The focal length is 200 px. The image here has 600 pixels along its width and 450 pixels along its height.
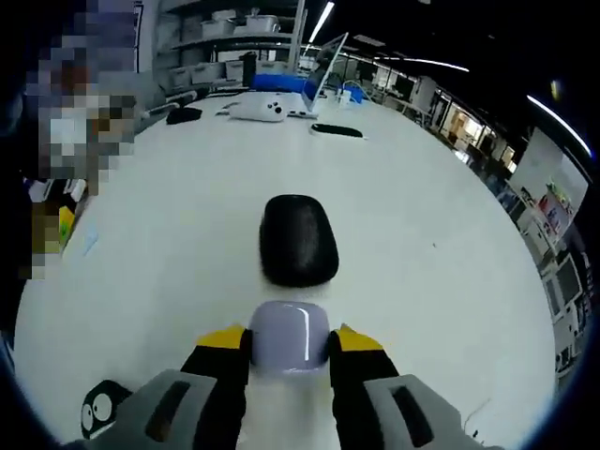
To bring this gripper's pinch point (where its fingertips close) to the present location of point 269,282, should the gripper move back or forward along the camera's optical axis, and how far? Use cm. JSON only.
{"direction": "forward", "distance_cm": 2.0}

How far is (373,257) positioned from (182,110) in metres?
0.524

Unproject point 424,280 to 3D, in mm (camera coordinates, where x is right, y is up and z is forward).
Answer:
(132, -43, 164)

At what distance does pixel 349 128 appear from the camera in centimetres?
37.9

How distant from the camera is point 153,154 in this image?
0.262m

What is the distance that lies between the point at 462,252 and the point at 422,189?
134 mm

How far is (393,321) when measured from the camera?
13.5 cm

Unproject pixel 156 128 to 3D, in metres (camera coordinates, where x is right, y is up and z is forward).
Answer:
(-0.341, 0.272, 0.352)

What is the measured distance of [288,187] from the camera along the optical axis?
226mm

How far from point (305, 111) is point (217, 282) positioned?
1.481 ft

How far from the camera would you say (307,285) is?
0.449ft

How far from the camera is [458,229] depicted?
232mm

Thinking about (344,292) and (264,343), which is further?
(344,292)

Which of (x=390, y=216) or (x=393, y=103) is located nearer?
(x=390, y=216)

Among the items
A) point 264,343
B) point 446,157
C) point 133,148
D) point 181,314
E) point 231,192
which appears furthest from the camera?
point 446,157

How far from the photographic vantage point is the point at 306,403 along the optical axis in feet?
0.304

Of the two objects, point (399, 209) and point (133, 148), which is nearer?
point (399, 209)

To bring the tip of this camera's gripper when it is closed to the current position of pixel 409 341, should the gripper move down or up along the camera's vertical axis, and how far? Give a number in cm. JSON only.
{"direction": "down", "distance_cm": 2.9}

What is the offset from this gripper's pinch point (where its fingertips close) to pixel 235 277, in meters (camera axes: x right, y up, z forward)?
(-0.055, 0.024, 0.018)

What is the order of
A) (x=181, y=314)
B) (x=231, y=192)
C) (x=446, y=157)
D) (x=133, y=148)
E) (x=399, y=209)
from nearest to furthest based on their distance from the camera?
(x=181, y=314), (x=231, y=192), (x=399, y=209), (x=133, y=148), (x=446, y=157)

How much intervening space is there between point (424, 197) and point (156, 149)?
476 millimetres

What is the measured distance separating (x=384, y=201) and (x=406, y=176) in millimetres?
123

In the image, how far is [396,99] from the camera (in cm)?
380.7

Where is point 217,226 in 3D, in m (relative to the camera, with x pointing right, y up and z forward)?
(-0.070, 0.010, 0.176)

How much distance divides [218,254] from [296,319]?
88 millimetres

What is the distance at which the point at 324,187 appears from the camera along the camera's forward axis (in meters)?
0.235

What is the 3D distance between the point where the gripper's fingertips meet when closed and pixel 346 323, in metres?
0.030
